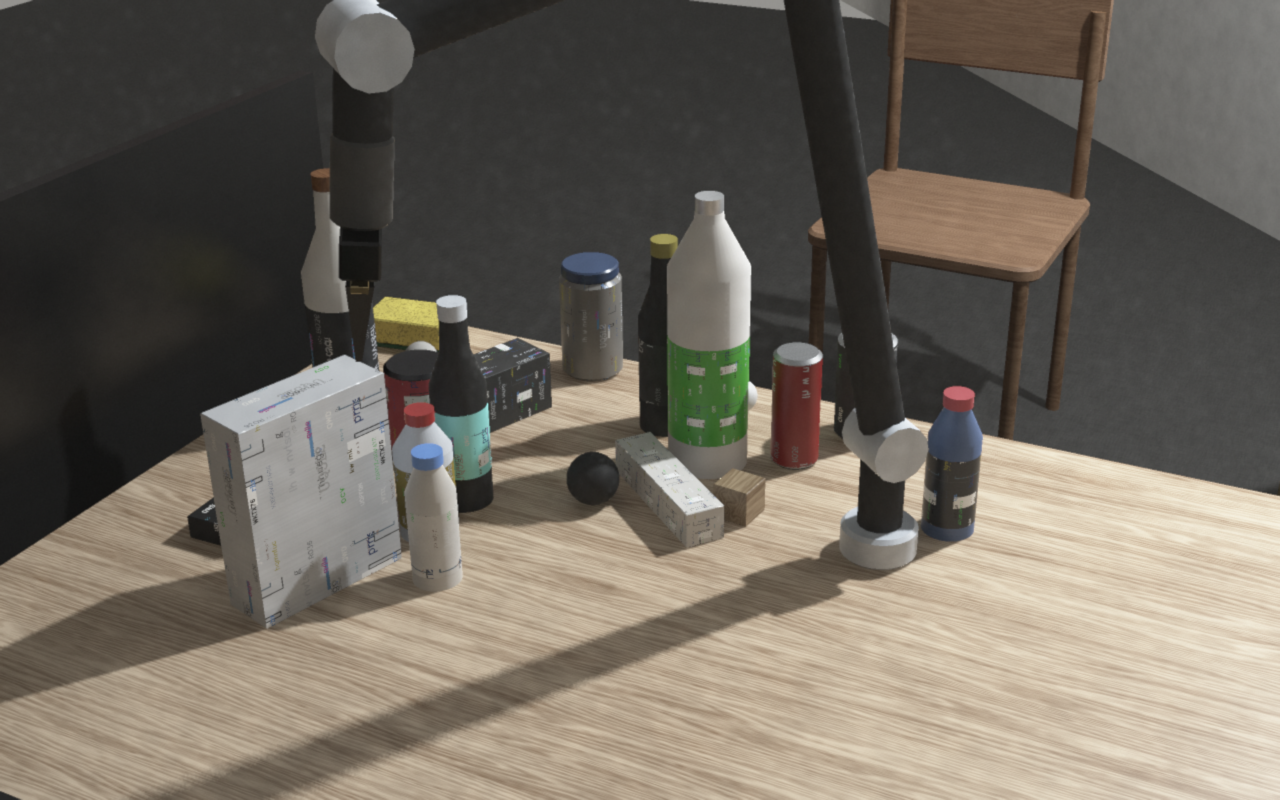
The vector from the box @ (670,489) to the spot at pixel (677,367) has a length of 0.14 metres.
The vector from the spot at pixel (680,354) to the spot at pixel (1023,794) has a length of 0.60 metres.
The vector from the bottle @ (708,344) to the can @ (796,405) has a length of 0.13 metres.
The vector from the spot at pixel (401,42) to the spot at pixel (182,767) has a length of 0.63 metres.
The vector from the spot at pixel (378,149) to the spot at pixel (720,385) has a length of 0.60 metres.
